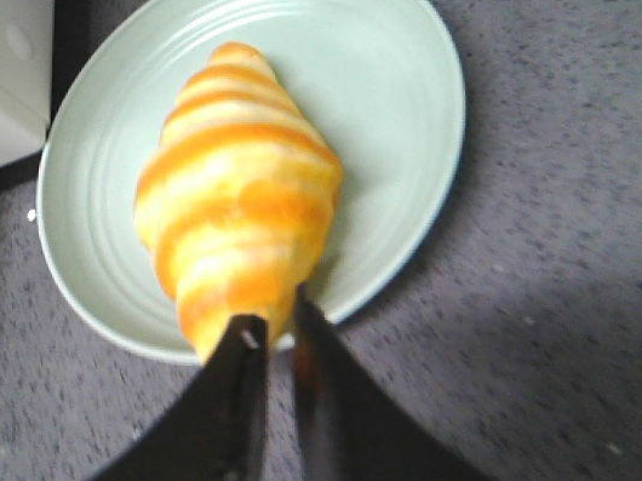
Operator: How much should the hand move in the plane perpendicular to the gripper's axis to point right at the plate near (354, 40)? Answer in m.
Robot: The move is 0.037 metres right and 0.040 metres up.
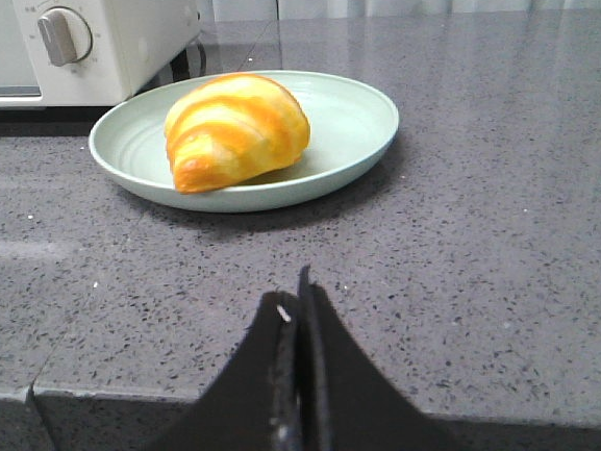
Operator: How much should the hand move in the plane perpendicular to the gripper's axis to point right at the bread near (239, 127)? Answer in m.
Robot: The move is 0.027 metres left and 0.010 metres up.
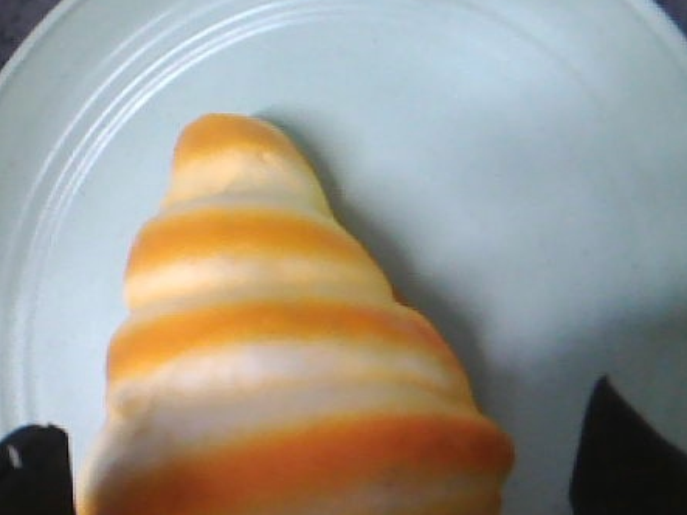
Operator: How much should the hand move in the plane perpendicular to the gripper's axis to point right at the plate near (503, 114)? Answer in m.
Robot: The move is 0.039 metres right and 0.044 metres up.
